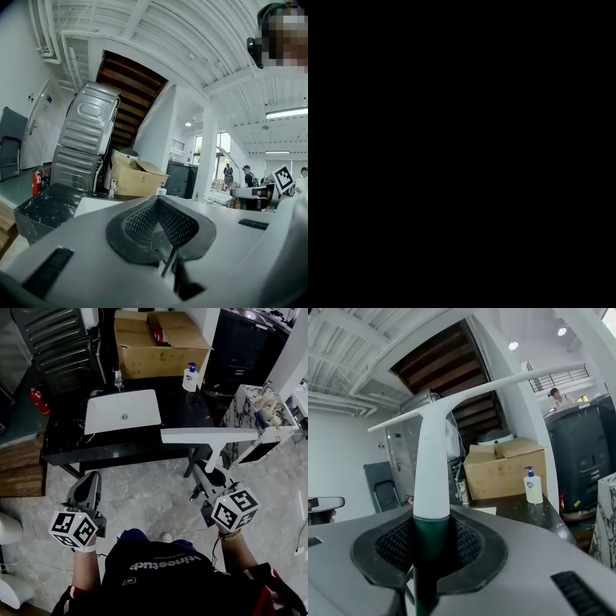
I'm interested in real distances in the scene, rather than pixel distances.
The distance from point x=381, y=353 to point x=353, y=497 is 2.36 m.
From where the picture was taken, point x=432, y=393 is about 1.18 m away.
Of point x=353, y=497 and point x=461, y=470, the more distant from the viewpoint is point x=353, y=497.
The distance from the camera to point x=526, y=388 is 0.86 m.
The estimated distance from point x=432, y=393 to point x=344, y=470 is 2.03 m.
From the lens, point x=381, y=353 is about 0.91 m away.
